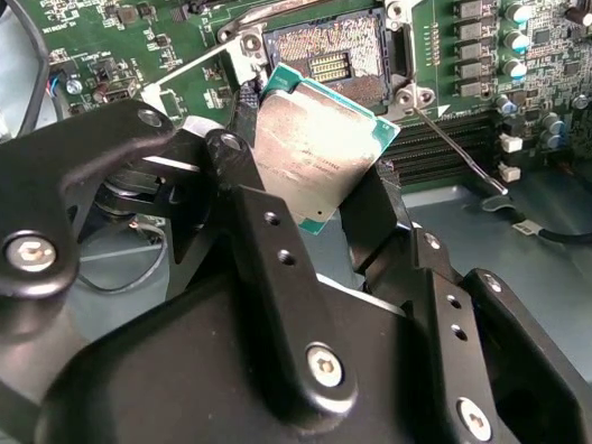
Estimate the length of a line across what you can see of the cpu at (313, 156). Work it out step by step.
Real size ≈ 3.9 cm
Endpoints: (256, 125), (357, 181)
Size in the image = √((357 - 256)² + (181 - 125)²) = 115 px
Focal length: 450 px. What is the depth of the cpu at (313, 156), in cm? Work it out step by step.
Distance = focal length × real size / size in the image = 450 × 3.9 / 115 = 15.3 cm
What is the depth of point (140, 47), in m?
0.224
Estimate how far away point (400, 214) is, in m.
0.129
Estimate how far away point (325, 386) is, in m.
0.061
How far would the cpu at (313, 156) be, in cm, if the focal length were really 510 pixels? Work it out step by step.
Distance = focal length × real size / size in the image = 510 × 3.9 / 115 = 17.3 cm
